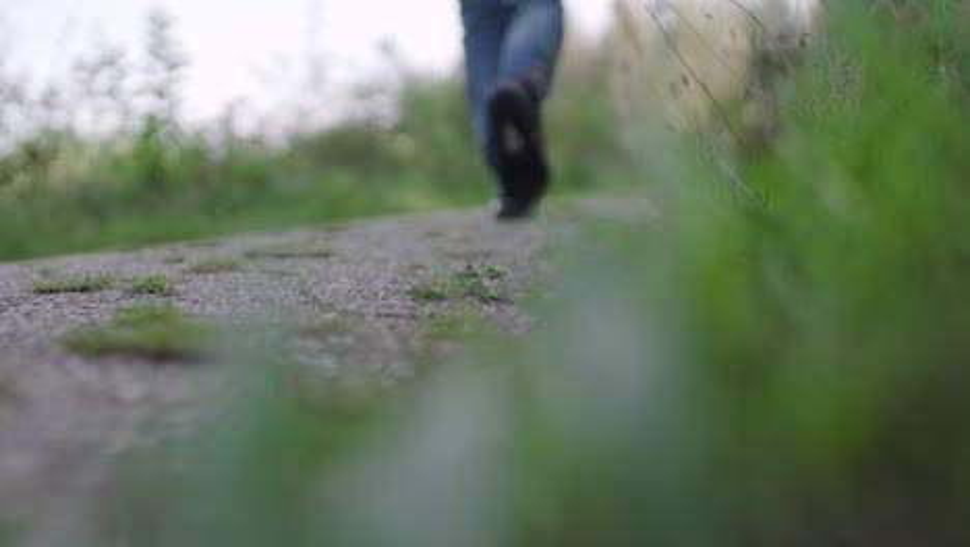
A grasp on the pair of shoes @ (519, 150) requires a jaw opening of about 10 cm.
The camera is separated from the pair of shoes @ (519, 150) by 290 cm.
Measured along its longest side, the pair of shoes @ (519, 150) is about 29 cm.
